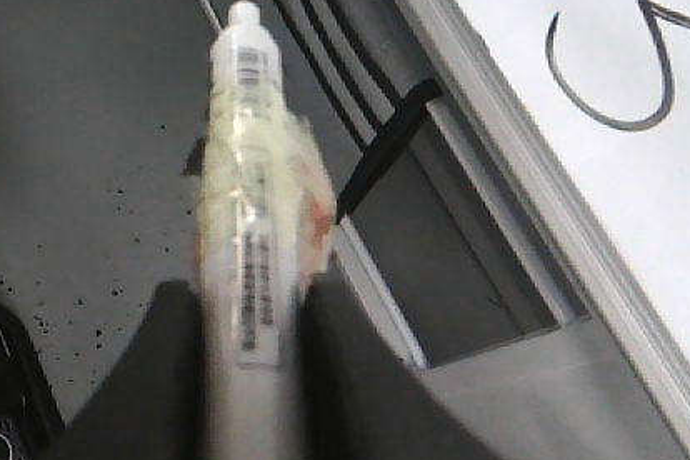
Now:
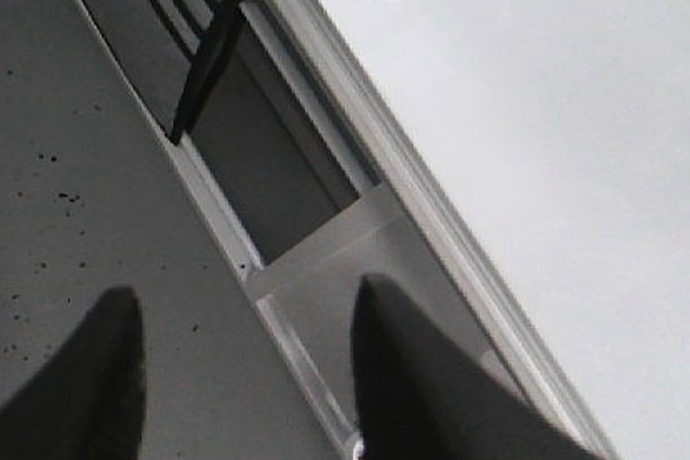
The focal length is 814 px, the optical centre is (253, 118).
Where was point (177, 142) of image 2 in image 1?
[337, 223]
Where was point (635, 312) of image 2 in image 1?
out of view
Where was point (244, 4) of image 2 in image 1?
[431, 103]
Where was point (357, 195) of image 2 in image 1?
[556, 324]
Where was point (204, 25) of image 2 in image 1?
[382, 118]
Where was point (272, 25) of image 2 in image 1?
[461, 128]
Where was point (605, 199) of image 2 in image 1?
out of view
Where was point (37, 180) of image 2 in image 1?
[183, 236]
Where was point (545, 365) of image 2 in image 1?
out of view
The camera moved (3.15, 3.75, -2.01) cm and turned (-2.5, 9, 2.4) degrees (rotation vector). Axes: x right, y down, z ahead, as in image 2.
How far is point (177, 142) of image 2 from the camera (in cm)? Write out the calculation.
In image 1: (337, 223)
Lens distortion: small
Without the rotation = (337, 223) rotated by (2.5, -9, -2.4) degrees = (212, 186)
Disparity in y = 186 − 142 = 44 px
Pixels from centre = 186 − 118 = 68 px
Depth = (focal length × move down − pixels from centre × move ahead) / disparity = (814 × 3.75 − 68 × (-2.01)) / 44 = (3052.5 − (-136.68)) / 44 = 3189.18 / 44 = 72.5 cm
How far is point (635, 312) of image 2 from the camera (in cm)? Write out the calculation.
In image 1: out of view, so can't triangulate
Estimated depth ≈ 30.2 cm
